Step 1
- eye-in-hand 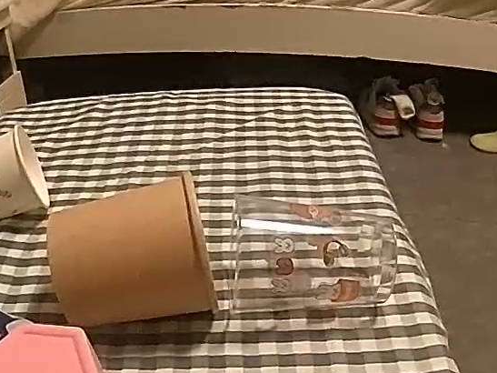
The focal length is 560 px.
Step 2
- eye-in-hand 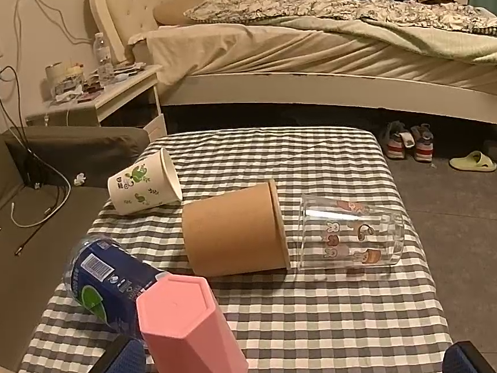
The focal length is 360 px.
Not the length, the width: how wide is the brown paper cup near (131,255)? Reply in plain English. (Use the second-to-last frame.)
It's about 8.7 cm across.
